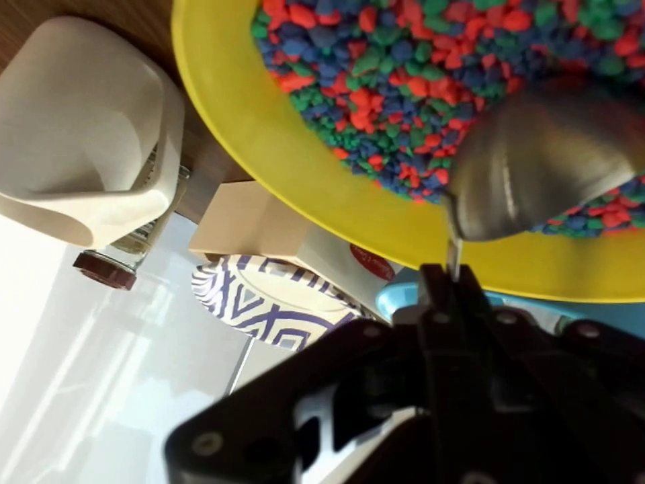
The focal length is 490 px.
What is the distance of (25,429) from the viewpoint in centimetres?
153.1

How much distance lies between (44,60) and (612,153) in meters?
0.258

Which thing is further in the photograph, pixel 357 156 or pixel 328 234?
pixel 328 234

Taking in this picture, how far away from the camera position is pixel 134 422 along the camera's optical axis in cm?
162.0

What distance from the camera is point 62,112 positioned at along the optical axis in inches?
9.77

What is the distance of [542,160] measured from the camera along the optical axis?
0.411 ft

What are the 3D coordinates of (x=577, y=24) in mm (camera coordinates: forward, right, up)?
(120, 64, 55)

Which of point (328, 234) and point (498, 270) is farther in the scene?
point (328, 234)

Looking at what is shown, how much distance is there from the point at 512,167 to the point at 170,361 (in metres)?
1.692

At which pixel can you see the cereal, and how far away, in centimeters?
[379, 100], 17.7 centimeters

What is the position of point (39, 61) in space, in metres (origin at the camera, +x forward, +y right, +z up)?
(0.253, -0.139, 0.089)

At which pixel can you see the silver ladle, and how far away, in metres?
(546, 148), 0.125 metres

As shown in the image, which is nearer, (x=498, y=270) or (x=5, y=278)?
(x=498, y=270)

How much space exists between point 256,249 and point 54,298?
1497mm

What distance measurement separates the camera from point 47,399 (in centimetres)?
155.7

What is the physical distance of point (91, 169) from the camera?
251 millimetres

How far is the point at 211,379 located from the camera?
1.697m

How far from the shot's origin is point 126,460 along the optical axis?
5.252 ft

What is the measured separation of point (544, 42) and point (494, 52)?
16 mm
